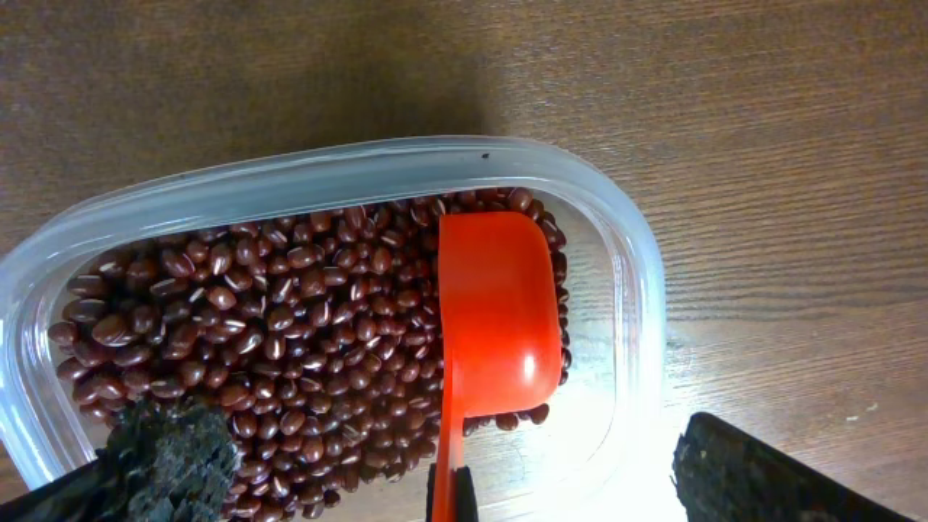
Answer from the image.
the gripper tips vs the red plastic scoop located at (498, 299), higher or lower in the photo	lower
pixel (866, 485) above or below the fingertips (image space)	below
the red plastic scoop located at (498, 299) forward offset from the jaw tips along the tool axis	3.6 cm
